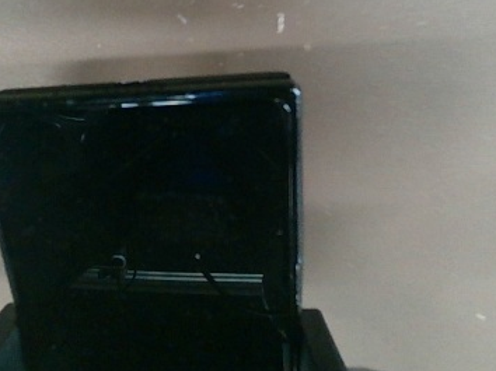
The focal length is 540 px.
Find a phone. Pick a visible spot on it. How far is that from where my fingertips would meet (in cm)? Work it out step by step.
Where the fingertips would meet: at (168, 328), depth: about 16.4 cm
Phone: at (146, 198), depth: about 12.3 cm
Forward = object depth - fingertip depth = 12.3 - 16.4 = -4.1 cm
Right of the fingertips: about -0.2 cm
Down from the fingertips: about -4.5 cm
Straight-line distance = sqrt(forward^2 + right^2 + down^2) = sqrt((-4.1)^2 + (-0.2)^2 + (-4.5)^2) = 6.1 cm
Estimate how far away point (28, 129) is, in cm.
11.8
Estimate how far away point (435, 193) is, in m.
0.18
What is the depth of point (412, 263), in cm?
19.2
